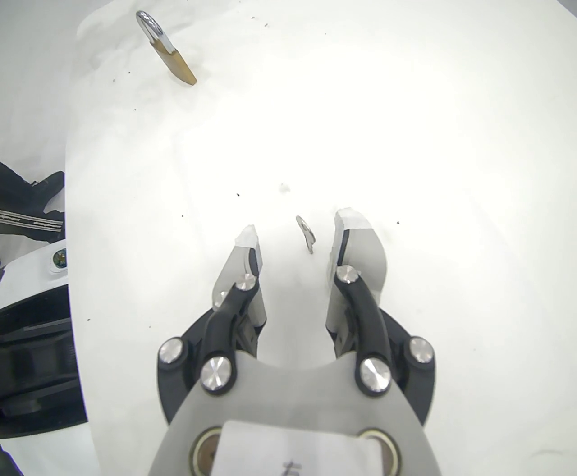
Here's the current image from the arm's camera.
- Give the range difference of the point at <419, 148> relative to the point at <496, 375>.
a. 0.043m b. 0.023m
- a
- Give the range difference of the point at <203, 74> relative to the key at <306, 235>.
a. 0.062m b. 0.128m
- a
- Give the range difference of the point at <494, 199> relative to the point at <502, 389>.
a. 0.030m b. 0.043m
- a
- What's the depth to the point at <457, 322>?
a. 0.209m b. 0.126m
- b
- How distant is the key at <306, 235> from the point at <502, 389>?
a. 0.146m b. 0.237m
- a
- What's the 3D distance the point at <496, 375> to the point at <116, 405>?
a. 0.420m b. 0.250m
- b
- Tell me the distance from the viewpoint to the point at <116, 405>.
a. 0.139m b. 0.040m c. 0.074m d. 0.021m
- a
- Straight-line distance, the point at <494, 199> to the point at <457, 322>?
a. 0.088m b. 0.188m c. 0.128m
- a
